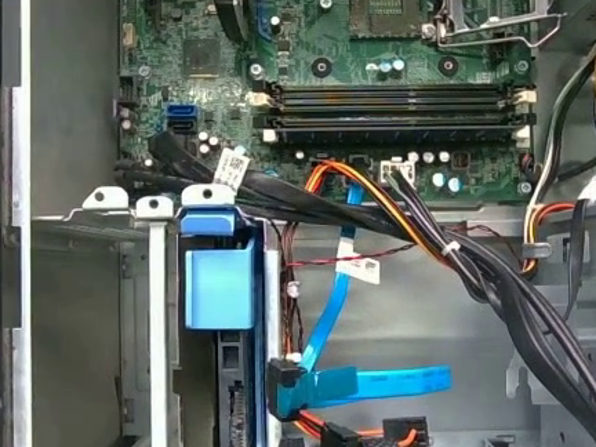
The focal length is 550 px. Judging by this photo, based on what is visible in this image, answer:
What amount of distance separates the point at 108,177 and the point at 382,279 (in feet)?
0.558

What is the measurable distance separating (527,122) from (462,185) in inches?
1.92

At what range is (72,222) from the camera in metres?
0.195

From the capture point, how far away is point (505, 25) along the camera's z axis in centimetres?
31.1

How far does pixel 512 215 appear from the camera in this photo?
1.081 feet

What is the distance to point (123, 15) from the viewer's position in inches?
13.11

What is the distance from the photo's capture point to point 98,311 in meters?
0.295

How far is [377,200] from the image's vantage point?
0.274 meters

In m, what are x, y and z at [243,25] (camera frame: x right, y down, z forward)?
(-0.028, -0.103, 0.292)

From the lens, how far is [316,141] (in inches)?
12.28

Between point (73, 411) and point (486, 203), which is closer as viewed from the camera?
point (73, 411)

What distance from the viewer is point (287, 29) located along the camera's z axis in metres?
0.332

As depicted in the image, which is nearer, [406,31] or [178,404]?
[178,404]

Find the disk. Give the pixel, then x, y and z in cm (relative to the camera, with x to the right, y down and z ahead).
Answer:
(218, 294), at (-2.6, 2.3, 18.0)

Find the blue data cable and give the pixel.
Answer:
[375,382]

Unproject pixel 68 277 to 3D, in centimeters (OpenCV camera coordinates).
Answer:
(-10.8, 2.6, 25.7)

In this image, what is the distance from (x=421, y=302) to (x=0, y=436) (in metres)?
0.241

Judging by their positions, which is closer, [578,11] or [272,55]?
[578,11]

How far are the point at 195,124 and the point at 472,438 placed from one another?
251 millimetres
